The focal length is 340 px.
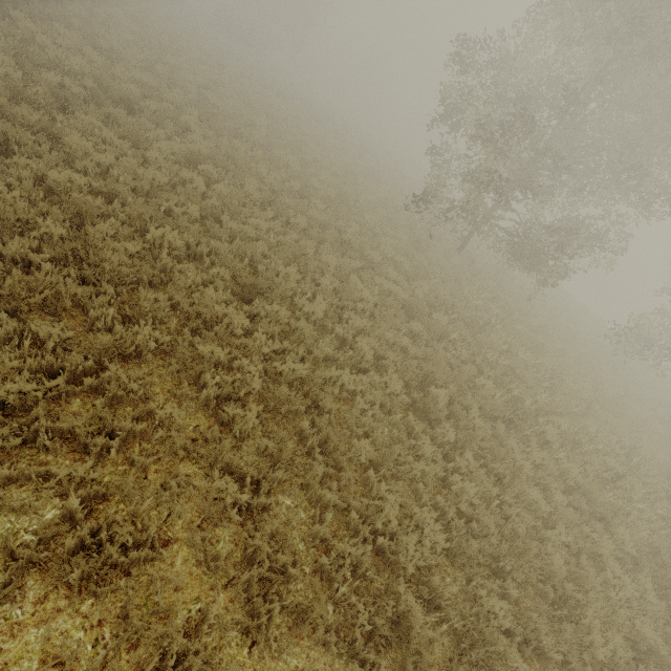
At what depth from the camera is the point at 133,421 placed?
3.83 m

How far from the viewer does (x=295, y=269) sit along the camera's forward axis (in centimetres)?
798

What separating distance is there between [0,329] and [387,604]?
563 cm

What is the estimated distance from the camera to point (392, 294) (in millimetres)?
10531

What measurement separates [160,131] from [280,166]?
16.9 ft

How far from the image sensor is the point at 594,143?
1470 centimetres

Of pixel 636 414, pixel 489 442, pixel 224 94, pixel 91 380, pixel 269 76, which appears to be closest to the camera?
pixel 91 380

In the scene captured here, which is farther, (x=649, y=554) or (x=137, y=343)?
(x=649, y=554)

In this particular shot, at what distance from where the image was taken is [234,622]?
11.2 feet

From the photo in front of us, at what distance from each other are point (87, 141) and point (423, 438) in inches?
409

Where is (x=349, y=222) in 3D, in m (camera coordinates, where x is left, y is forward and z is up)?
(-0.56, 13.27, 4.46)

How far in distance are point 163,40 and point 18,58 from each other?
14.3m

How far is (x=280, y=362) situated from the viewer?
18.2ft

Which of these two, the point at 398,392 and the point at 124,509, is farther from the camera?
the point at 398,392

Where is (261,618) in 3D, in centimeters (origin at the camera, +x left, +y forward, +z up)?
(74, 337, -284)

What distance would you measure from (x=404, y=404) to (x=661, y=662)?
5640mm

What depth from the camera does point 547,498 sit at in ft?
24.2

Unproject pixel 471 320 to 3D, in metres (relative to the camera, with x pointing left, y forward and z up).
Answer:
(-5.22, 12.89, 0.58)

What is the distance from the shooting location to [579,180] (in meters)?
16.7

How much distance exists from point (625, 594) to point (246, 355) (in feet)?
27.0

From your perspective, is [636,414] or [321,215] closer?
[321,215]

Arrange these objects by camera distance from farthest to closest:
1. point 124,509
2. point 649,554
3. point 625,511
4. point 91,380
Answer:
point 625,511
point 649,554
point 91,380
point 124,509
